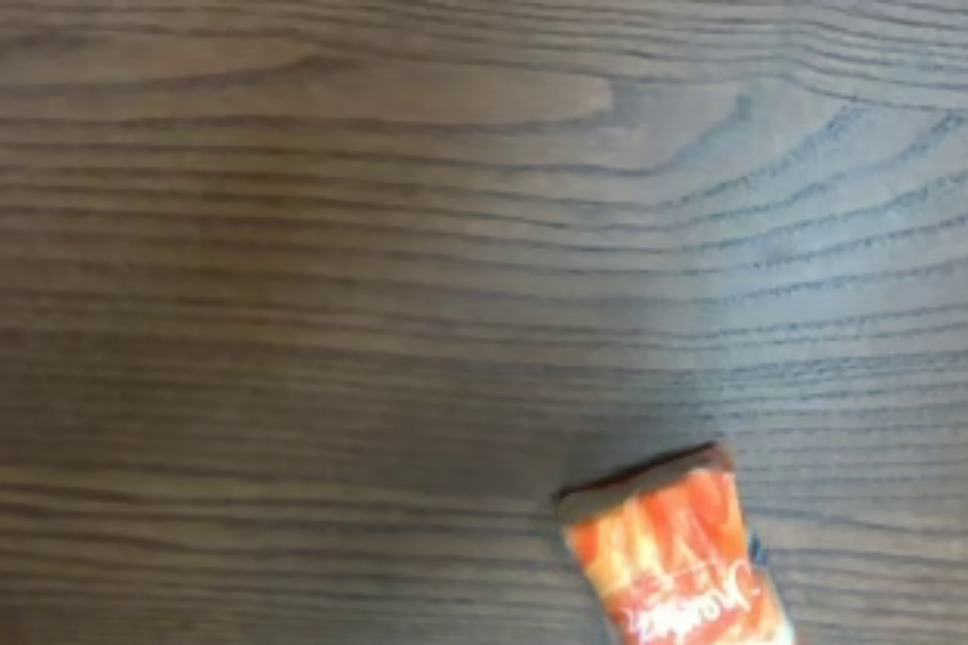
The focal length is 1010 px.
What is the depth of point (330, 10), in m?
0.280
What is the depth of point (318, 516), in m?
0.299
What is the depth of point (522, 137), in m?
0.288
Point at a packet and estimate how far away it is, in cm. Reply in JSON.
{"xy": [656, 528], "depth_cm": 27.5}
